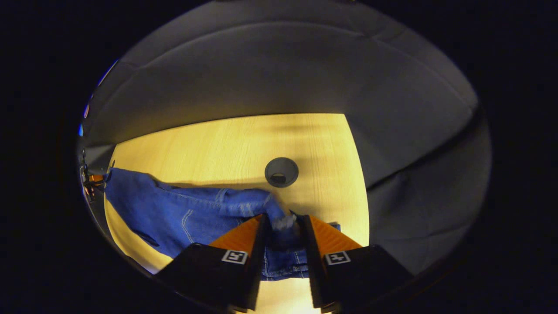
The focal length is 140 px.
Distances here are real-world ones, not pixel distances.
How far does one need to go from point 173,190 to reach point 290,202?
0.193 metres

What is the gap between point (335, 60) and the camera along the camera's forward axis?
0.413 feet

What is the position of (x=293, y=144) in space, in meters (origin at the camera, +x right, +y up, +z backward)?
(0.024, 0.033, -0.242)

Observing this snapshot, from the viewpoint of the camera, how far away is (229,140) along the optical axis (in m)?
0.260

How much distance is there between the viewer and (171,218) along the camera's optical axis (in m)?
0.165

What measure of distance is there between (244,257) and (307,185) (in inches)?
6.30

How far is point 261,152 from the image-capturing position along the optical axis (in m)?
0.239

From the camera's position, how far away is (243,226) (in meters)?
0.106

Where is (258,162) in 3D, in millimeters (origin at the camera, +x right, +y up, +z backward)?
(-37, -3, -232)

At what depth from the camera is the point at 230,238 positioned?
0.279 feet

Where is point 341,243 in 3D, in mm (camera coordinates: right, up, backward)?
(43, -67, -76)

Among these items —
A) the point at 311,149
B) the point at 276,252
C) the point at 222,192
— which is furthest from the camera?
the point at 311,149

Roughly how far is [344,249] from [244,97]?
0.265 m

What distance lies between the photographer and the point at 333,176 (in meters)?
0.208

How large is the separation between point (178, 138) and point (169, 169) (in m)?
0.093

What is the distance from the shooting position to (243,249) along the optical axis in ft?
0.239

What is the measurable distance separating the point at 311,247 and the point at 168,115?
1.226 ft

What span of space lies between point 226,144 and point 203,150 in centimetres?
5.4

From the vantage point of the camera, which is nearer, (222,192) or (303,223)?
(303,223)

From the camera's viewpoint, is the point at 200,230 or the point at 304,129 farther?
the point at 304,129

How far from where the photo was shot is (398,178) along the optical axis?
1.275ft

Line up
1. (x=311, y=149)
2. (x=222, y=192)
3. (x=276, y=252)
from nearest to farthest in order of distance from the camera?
(x=276, y=252), (x=222, y=192), (x=311, y=149)
